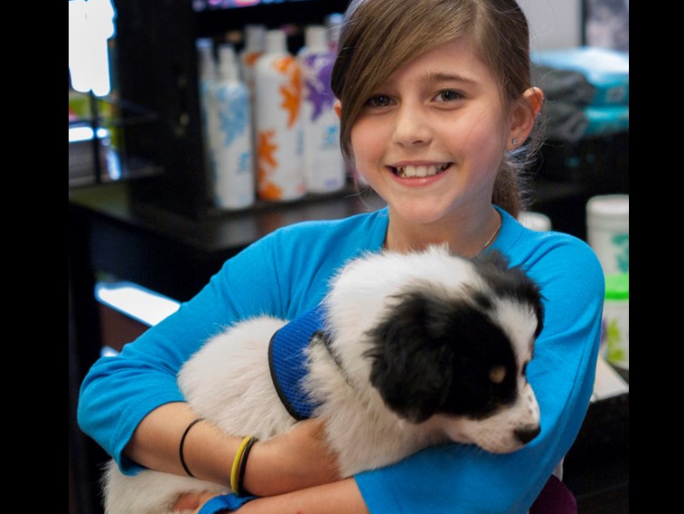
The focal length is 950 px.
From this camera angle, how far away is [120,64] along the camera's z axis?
2.43m

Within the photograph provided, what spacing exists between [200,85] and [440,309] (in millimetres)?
1403

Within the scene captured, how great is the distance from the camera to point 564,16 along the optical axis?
125 inches

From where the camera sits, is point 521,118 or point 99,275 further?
point 99,275

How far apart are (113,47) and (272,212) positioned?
601mm

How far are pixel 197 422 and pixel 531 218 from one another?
1190 mm

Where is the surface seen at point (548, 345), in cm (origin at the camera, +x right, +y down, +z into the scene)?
(25, 11, 114)

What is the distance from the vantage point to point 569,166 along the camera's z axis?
2726mm

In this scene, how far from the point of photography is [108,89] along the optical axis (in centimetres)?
250

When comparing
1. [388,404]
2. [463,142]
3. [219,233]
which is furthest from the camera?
[219,233]

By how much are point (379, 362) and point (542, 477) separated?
252 millimetres

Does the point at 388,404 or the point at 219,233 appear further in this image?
the point at 219,233

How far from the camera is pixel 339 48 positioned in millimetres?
1329

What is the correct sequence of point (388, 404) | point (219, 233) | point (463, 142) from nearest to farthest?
point (388, 404)
point (463, 142)
point (219, 233)

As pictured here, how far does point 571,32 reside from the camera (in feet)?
10.6

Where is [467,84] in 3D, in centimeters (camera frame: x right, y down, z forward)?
(16, -22, 123)

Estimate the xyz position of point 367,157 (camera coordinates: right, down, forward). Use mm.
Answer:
(34, -132, 1275)

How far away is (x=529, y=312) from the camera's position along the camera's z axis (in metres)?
1.08

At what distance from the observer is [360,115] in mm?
1278

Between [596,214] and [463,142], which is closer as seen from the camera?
[463,142]

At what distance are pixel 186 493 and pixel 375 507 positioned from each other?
12.2 inches

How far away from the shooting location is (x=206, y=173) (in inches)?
93.1

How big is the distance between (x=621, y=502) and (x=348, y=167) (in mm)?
1170
